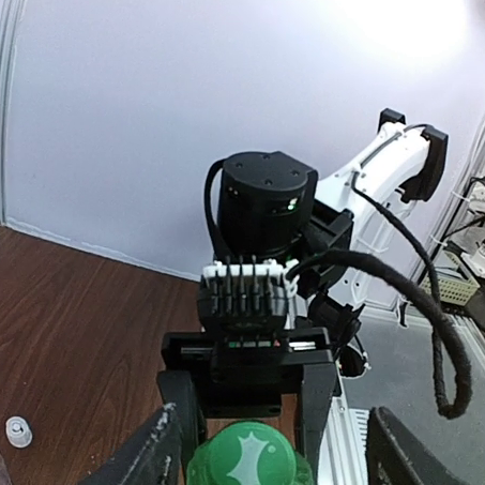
<question>To move the white cap seen at (18, 432) closer to the middle of the picture, which way would it have to go, left or right?
A) right
B) left</question>
<answer>A</answer>
<question>For the shortest reach from an image edge to the white cap seen at (18, 432), should the arm enter from the right or left edge?
A) right
B) left</question>
<answer>B</answer>
